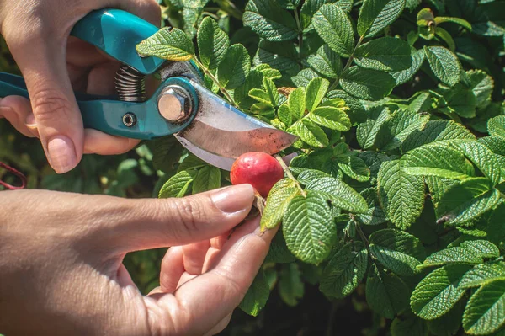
Under 5.7 in from the camera, the shear spring? True or false?

False.

Distance of the shear pivot bolt near 175,104 from the lens (inches)?

11.7

Find the depth of the curved metal blade near 228,131. Report lengths in inches.

11.6

Judge whether the blue rubber handle near 119,37 lies more than 20 in away from the camera. True or false?

False.

